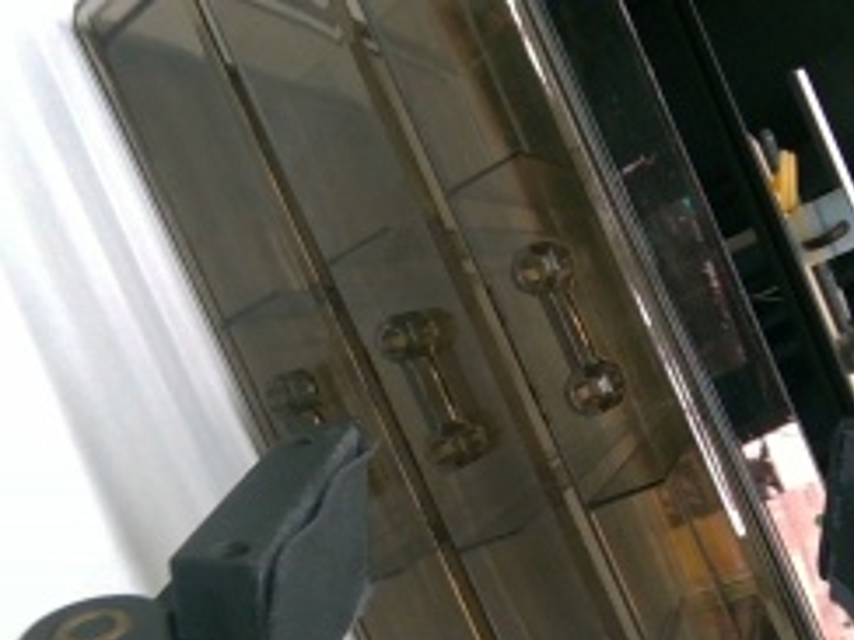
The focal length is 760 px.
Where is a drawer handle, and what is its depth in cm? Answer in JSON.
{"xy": [544, 260], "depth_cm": 15.2}
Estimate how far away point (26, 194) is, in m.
0.151
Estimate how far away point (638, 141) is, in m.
0.258
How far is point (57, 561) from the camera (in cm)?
13.1
